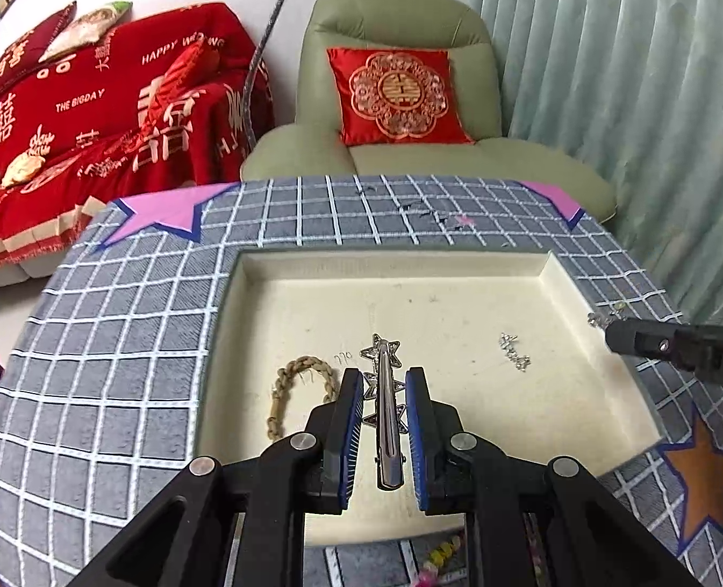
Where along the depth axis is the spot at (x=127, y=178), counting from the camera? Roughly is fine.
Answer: 68 centimetres
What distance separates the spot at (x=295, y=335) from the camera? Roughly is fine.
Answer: 24 centimetres
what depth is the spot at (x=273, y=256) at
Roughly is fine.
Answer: 26 centimetres
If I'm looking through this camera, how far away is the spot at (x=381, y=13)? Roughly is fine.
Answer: 88 centimetres
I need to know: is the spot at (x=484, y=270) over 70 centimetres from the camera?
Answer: no
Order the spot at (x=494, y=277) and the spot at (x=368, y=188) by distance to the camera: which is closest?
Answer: the spot at (x=494, y=277)
